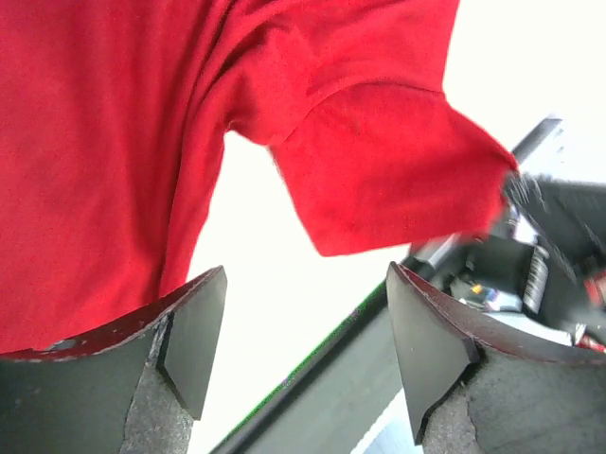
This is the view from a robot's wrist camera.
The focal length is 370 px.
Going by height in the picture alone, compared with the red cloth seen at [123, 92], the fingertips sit lower.
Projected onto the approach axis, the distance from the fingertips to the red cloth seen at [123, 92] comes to 88 mm.
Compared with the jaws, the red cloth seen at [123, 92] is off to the left.
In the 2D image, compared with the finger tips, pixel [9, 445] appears lower.
